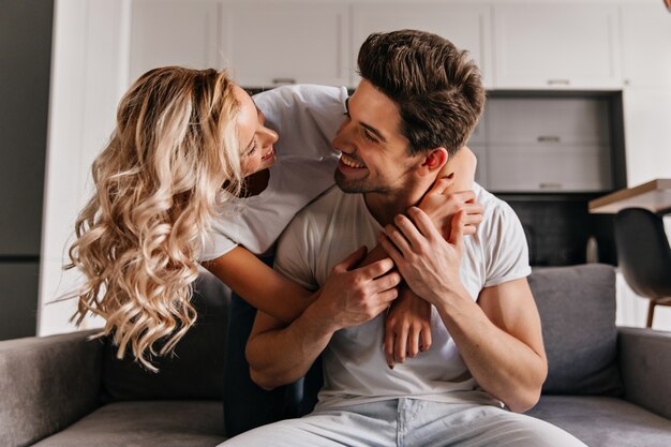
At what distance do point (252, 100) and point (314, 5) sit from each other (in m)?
3.42

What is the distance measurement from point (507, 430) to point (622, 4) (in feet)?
14.0

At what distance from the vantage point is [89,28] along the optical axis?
2.82 metres

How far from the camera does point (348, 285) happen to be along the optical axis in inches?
48.6

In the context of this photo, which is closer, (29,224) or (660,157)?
(29,224)

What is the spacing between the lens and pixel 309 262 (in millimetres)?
1421

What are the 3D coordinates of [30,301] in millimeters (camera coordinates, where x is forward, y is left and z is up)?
(2258, 1067, -274)

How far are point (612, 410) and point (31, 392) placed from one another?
4.64 feet

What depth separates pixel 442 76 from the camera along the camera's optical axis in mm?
1339

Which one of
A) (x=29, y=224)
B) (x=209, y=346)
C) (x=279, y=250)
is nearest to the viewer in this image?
(x=279, y=250)

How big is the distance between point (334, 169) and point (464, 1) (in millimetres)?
3479

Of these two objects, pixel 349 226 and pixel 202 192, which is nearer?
pixel 202 192

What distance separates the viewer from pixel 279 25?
14.9ft

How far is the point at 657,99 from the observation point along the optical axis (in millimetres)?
4488

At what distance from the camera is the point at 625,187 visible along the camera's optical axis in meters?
4.38

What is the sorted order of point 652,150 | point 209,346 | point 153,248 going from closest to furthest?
point 153,248 < point 209,346 < point 652,150

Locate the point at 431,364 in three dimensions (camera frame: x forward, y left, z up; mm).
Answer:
(1339, -199, -293)

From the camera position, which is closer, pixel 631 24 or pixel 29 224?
pixel 29 224

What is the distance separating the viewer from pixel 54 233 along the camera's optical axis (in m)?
2.34

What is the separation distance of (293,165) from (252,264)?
276mm

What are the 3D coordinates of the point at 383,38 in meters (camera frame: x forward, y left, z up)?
(1.40, -0.10, 0.40)

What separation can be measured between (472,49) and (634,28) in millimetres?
1160

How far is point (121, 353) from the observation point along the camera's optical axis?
3.78 ft
